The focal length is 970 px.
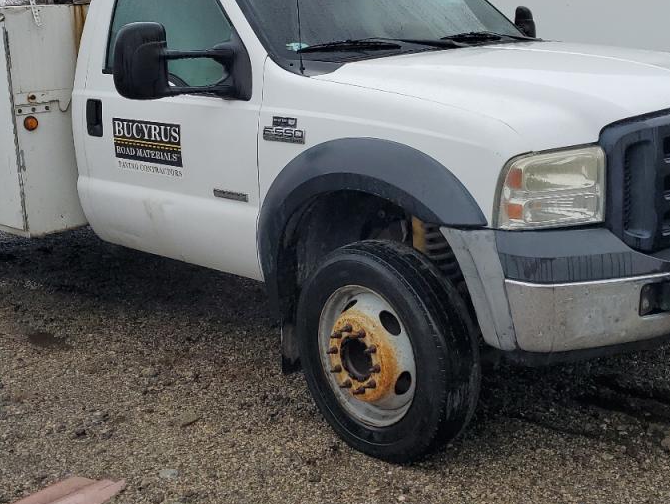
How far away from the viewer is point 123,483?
371 cm

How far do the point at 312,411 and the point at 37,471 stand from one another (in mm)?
1141

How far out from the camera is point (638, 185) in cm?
326

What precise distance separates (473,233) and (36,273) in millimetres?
4188

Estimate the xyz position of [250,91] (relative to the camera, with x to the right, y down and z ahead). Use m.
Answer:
(-0.36, -0.68, 4.09)

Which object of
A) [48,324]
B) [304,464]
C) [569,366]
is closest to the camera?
[304,464]

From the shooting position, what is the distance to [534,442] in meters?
3.88

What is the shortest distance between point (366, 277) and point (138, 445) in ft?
4.02

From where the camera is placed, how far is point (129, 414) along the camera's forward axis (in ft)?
14.2

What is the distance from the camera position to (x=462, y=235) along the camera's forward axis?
130 inches

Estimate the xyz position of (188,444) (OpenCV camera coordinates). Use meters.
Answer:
(-0.59, 0.77, 4.01)

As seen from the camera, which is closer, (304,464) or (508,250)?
(508,250)

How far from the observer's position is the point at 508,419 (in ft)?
13.4

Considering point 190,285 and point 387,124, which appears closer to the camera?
point 387,124

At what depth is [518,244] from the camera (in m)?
3.21

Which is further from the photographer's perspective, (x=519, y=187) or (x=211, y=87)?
(x=211, y=87)

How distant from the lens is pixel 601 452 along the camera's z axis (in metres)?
3.78

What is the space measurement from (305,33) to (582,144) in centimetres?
149

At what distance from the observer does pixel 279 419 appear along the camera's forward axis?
420 centimetres

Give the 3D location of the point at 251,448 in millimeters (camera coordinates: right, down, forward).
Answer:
(-333, 780, 3951)

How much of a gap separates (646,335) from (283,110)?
167 centimetres

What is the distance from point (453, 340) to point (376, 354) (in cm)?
33

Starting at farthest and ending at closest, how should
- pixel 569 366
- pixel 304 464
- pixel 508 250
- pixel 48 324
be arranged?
pixel 48 324, pixel 569 366, pixel 304 464, pixel 508 250
